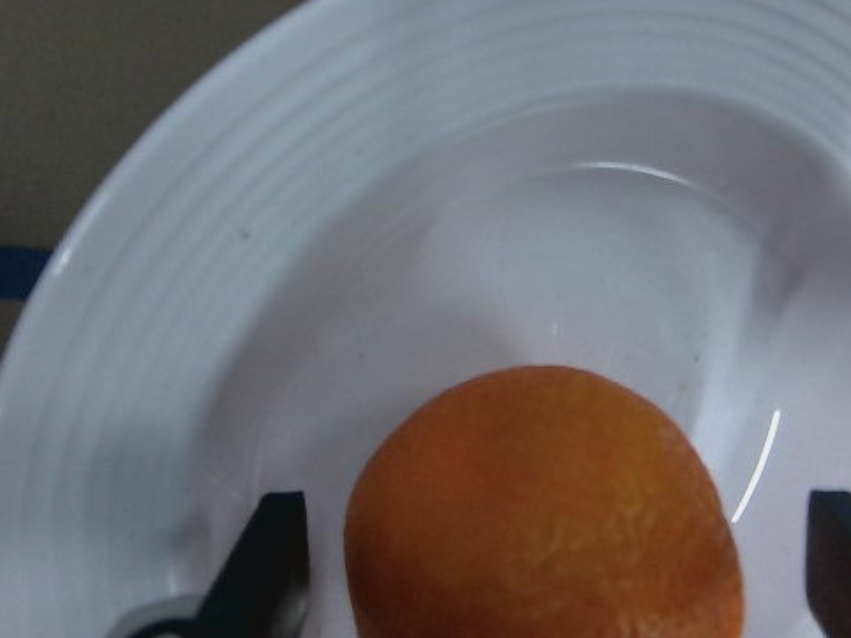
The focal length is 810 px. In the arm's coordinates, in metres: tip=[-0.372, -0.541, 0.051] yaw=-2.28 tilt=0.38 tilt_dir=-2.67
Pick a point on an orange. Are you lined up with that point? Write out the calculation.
Orange: at (538, 506)
Going straight down, the gripper lands at: (548, 512)
Gap right in the picture: about -0.007 m
Gap up in the picture: about 0.008 m
Picture right, in the arm's axes = (cos(yaw), sin(yaw)) = (cos(-2.28), sin(-2.28)) = (-0.651, -0.759)
Picture up, in the arm's axes = (-sin(yaw), cos(yaw)) = (0.759, -0.651)
Move = gap right * picture right + gap up * picture up = -0.007 * (-0.651, -0.759) + 0.008 * (0.759, -0.651) = (0.011, 0.000) m
New position = tip + move = (-0.372, -0.541) + (0.011, 0.000) = (-0.361, -0.541) m
Length of the move = sqrt(0.011^2 + 0.000^2) = 0.011 m
Lined up (within 0.02 m)? 0.011 < 0.02, so yes
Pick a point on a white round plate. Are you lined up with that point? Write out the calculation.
White round plate: at (647, 147)
Going straight down, the gripper lands at: (548, 512)
Gap right in the picture: about 0.039 m
Gap up in the picture: about 0.065 m
Picture right, in the arm's axes = (cos(yaw), sin(yaw)) = (cos(-2.28), sin(-2.28)) = (-0.651, -0.759)
Picture up, in the arm's axes = (-sin(yaw), cos(yaw)) = (0.759, -0.651)
Move = gap right * picture right + gap up * picture up = 0.039 * (-0.651, -0.759) + 0.065 * (0.759, -0.651) = (0.024, -0.072) m
New position = tip + move = (-0.372, -0.541) + (0.024, -0.072) = (-0.348, -0.613) m
Length of the move = sqrt(0.024^2 + (-0.072)^2) = 0.076 m
Lined up (within 0.02 m)? 0.076 >= 0.02, so no
